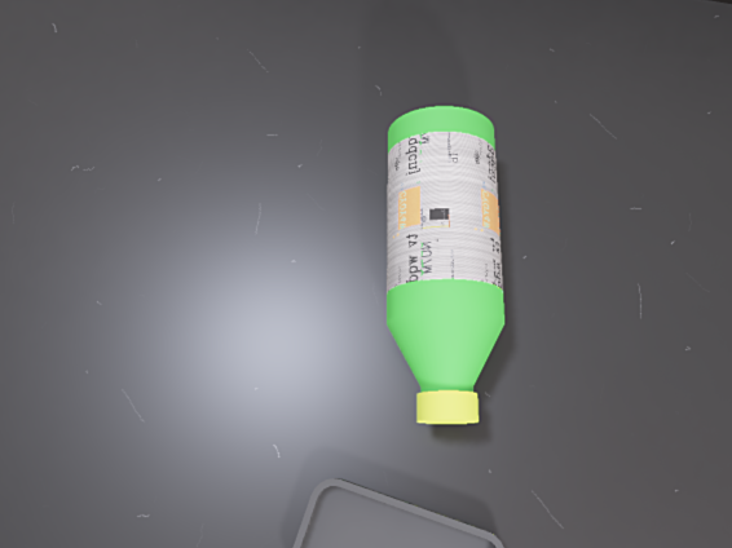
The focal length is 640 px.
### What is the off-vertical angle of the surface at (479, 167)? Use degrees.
52

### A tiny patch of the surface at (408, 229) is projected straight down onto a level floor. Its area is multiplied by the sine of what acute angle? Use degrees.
51

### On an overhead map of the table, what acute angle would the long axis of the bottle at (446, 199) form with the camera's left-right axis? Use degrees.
89

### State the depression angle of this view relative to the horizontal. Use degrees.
73

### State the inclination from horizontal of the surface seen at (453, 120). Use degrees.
10

